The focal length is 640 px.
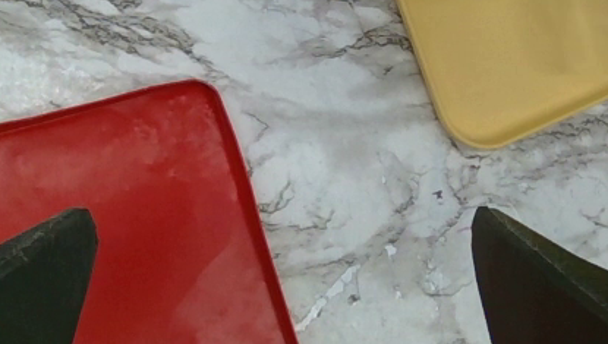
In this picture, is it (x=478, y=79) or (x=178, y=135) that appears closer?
(x=178, y=135)

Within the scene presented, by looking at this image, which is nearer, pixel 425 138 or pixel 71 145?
pixel 71 145

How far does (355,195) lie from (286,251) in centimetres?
5.3

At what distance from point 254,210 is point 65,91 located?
121 mm

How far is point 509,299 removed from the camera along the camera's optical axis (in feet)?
0.403

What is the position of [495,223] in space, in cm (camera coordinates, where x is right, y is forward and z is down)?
(4.0, 13.3, 1.1)

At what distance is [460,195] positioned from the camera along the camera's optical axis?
1.329ft

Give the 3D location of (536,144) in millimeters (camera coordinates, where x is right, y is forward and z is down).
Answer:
(155, 419, -19)

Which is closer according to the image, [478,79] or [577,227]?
[478,79]

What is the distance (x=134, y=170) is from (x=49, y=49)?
79 millimetres

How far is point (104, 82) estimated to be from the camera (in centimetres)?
34.5

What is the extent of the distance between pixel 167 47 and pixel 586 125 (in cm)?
28.3

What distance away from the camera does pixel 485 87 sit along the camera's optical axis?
40.4 centimetres

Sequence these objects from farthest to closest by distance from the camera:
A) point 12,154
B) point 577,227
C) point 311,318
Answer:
1. point 577,227
2. point 311,318
3. point 12,154

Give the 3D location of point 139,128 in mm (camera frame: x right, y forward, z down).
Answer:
(-90, 350, -25)

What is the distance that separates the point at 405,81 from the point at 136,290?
0.200 m

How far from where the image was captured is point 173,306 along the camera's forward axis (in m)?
0.358

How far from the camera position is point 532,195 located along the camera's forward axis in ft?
1.376

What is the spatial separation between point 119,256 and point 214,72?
0.115 metres

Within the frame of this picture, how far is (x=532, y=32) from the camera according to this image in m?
0.412

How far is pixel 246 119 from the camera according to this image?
1.204 feet

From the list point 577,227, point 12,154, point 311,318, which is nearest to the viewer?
point 12,154

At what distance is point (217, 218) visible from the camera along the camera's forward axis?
36.2cm
